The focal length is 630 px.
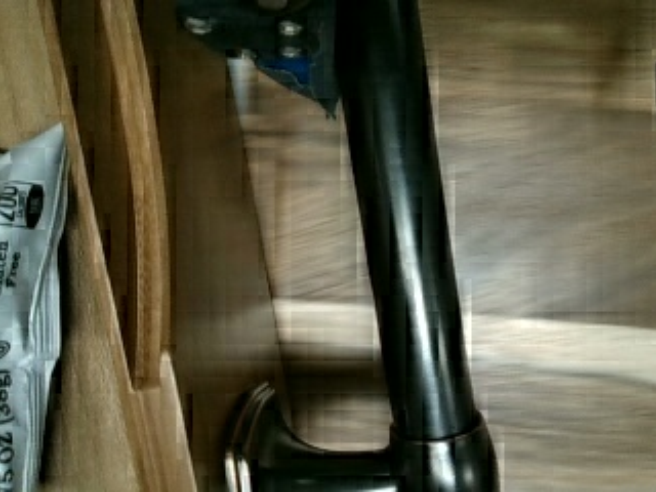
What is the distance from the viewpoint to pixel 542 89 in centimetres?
21.0

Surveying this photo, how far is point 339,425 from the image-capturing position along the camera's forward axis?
232mm

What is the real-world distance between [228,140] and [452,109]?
0.249 feet

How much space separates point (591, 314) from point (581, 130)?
0.064m

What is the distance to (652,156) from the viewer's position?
20.8 cm

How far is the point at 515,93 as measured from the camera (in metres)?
0.211

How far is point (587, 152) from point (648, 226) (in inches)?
1.31

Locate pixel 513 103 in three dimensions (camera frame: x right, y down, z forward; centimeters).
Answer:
(6.3, -4.9, 21.1)

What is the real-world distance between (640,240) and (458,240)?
6.3 cm

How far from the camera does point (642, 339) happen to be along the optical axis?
0.709 ft

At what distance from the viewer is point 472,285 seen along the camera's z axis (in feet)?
0.723

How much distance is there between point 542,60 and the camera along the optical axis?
0.685 ft

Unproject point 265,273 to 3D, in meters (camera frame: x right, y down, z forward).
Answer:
(-0.022, 0.010, 0.225)

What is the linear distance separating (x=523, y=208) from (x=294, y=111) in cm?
8.6

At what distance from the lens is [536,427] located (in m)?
0.225

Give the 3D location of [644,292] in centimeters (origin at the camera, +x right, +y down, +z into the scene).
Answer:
(11.0, 1.6, 21.4)

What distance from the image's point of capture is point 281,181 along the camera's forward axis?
0.732 feet

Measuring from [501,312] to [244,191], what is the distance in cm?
9.9
